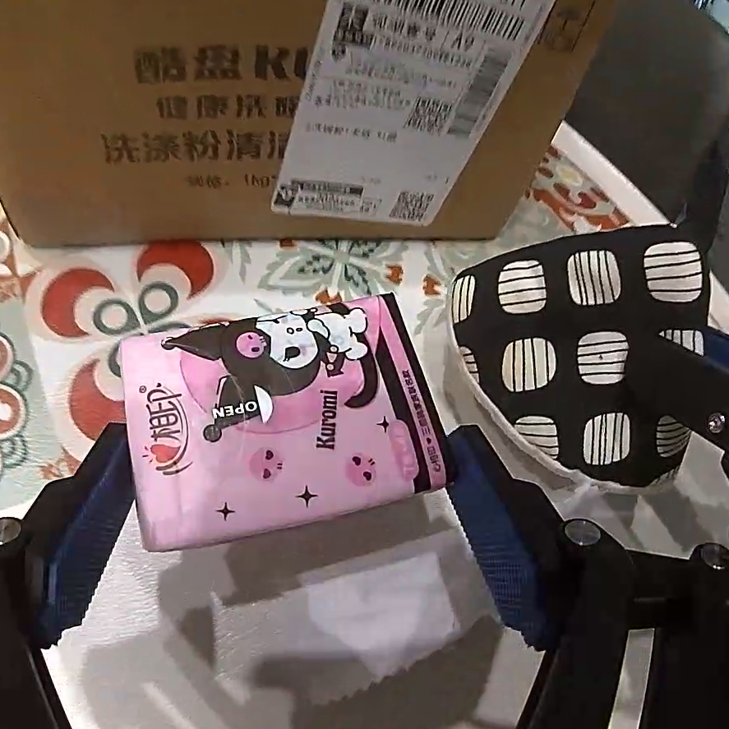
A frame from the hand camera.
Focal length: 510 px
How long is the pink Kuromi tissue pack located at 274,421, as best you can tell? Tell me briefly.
around 7.0cm

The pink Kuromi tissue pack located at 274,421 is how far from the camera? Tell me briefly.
10.9cm or so.

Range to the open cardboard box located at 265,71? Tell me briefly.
That's 14.9cm.

